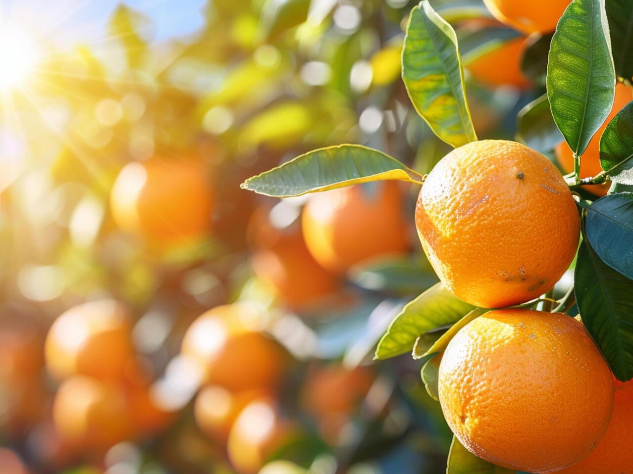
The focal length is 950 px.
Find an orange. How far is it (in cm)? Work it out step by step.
Position in the image: (525, 390)
Edge pixels: (442, 355), (608, 422)
Apparent span = √((608 - 442)² + (422 - 355)²) = 179 px
Physical span ≈ 7.1 cm
Depth = focal length · physical span / apparent span = 950 · 7.1 / 179 = 37.7 cm
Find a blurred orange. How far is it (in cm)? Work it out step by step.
Position in the image: (356, 224)
Edge pixels: (305, 239), (403, 211)
Apparent span = √((403 - 305)² + (239 - 211)²) = 102 px
Physical span ≈ 7.3 cm
Depth = focal length · physical span / apparent span = 950 · 7.3 / 102 = 68.0 cm
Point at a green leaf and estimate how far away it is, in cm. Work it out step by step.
Position in the image: (329, 170)
Edge pixels: (240, 184), (419, 174)
Apparent span = √((419 - 240)² + (184 - 174)²) = 179 px
Physical span ≈ 7.7 cm
Depth = focal length · physical span / apparent span = 950 · 7.7 / 179 = 40.9 cm
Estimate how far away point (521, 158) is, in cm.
37.8
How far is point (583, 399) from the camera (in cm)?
36.9
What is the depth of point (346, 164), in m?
0.412
